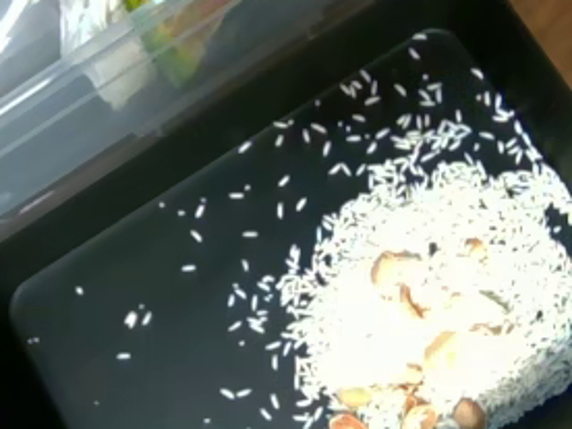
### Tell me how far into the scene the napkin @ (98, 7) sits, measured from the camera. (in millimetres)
Approximately 294 millimetres

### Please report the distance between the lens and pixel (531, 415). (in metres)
Approximately 0.284 metres

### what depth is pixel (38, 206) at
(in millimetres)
Approximately 322 millimetres

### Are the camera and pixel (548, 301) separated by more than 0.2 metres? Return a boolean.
True

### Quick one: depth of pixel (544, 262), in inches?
Approximately 11.5 inches

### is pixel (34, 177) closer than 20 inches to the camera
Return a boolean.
True

